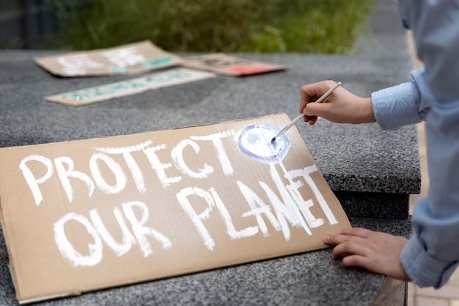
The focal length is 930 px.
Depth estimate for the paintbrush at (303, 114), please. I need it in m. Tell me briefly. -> The camera is separated from the paintbrush at (303, 114) by 1.96 m.
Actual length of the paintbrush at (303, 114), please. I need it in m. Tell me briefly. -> The estimated length of the paintbrush at (303, 114) is 0.19 m.
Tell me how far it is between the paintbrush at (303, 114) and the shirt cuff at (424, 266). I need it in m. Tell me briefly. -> The distance separating the paintbrush at (303, 114) and the shirt cuff at (424, 266) is roughly 0.47 m.
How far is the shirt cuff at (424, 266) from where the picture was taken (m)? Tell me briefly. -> The shirt cuff at (424, 266) sits 1.62 m from the camera.
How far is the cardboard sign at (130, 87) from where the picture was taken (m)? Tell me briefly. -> The depth of the cardboard sign at (130, 87) is 2.89 m.
